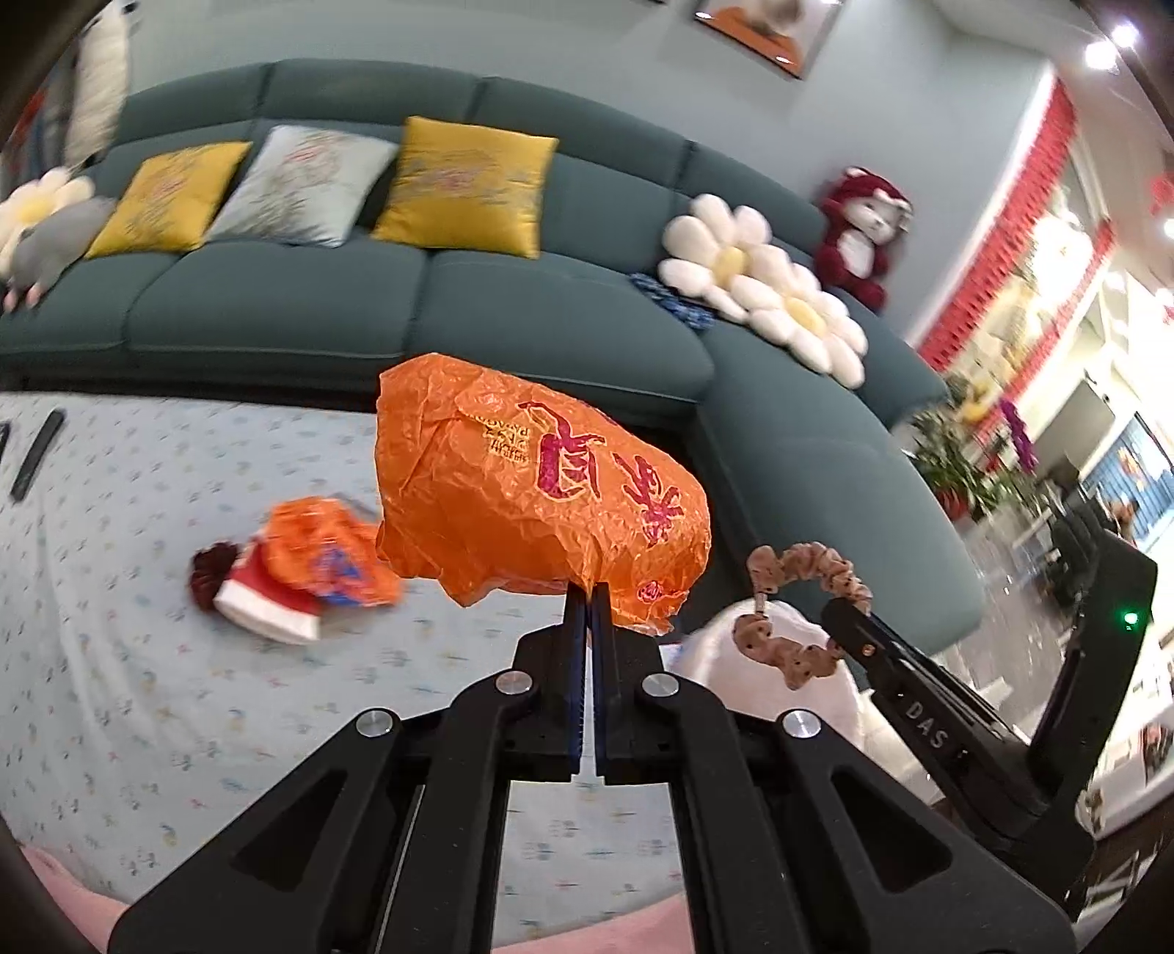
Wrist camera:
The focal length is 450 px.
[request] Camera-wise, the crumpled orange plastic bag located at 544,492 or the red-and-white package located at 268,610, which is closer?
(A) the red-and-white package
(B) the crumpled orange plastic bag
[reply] (B) the crumpled orange plastic bag
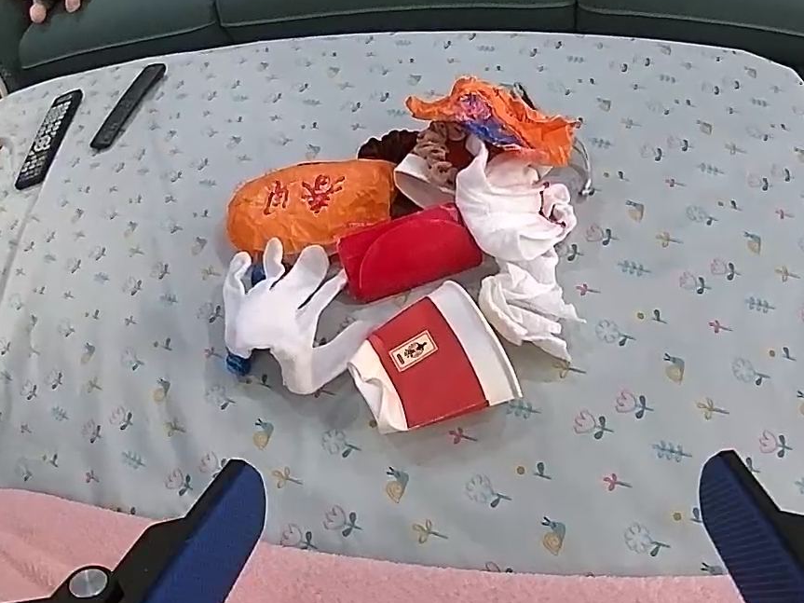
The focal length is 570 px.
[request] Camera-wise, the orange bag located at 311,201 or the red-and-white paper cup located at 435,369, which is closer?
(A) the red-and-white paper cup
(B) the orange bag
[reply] (A) the red-and-white paper cup
